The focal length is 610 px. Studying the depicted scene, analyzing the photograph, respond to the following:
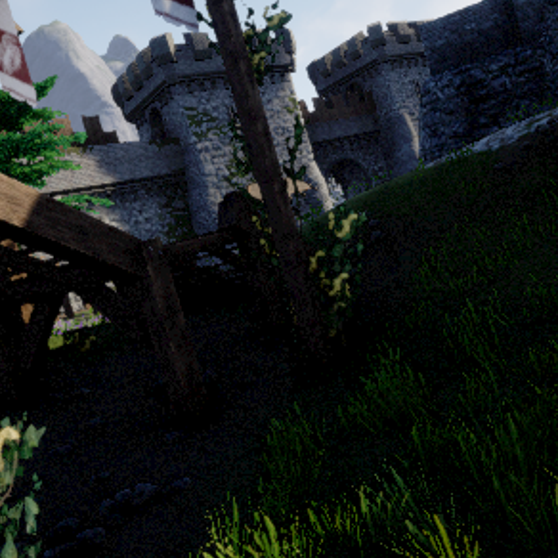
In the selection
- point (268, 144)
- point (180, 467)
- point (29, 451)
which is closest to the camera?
point (29, 451)

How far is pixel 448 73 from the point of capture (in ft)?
66.2

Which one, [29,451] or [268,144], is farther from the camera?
[268,144]

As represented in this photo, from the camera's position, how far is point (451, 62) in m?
20.7

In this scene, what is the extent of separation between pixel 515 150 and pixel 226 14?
22.5ft

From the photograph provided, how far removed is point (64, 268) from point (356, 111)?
49071 mm

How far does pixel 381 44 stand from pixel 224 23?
47897 millimetres

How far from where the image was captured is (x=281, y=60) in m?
47.2

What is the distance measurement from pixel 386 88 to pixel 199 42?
722 inches

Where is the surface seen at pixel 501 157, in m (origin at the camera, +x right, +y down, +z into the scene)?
(4.77, -2.61, 12.33)

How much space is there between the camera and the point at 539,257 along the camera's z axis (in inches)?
371

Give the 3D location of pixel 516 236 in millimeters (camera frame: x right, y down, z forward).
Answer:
(4237, -792, 10306)

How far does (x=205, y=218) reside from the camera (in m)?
44.1

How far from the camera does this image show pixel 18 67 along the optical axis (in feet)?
37.7

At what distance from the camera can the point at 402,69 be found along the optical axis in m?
53.8

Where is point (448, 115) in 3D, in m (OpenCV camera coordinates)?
(5.85, -5.63, 19.94)

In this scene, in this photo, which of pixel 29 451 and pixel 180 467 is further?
pixel 180 467

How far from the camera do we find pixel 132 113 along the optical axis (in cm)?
5058

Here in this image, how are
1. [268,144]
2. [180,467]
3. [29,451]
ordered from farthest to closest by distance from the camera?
[268,144]
[180,467]
[29,451]

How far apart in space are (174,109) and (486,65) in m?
29.2

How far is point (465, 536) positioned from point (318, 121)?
50.9m

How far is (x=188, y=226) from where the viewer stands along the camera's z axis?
45.6 m
